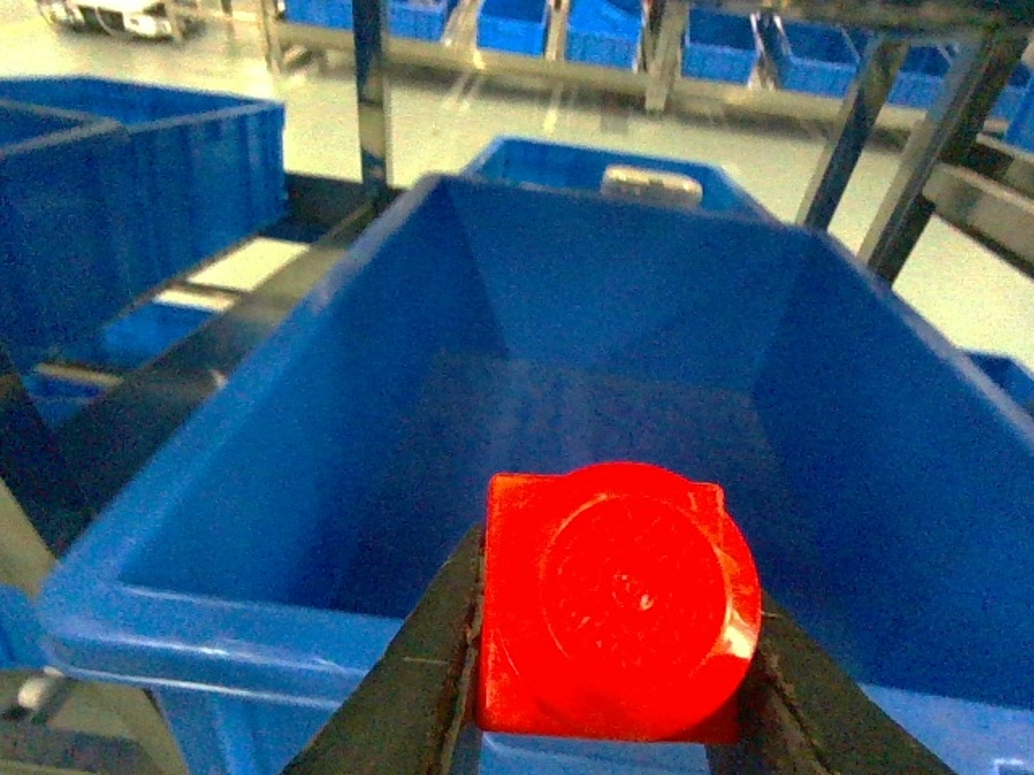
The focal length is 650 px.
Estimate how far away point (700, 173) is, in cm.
92.9
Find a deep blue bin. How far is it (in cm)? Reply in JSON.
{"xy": [226, 607], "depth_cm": 16.2}
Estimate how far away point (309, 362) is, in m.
0.290
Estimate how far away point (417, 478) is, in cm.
47.8
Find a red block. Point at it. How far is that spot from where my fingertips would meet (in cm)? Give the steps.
Where the fingertips would meet: pixel (587, 545), depth: about 10.1 cm
Red block: pixel (614, 588), depth: about 7.0 cm
Ahead = object depth - fingertip depth = 7.0 - 10.1 = -3.1 cm
Right of the fingertips: about 0.0 cm
Down from the fingertips: about -0.2 cm
Straight-line distance = sqrt(ahead^2 + right^2 + down^2) = sqrt((-3.1)^2 + 0.0^2 + (-0.2)^2) = 3.1 cm
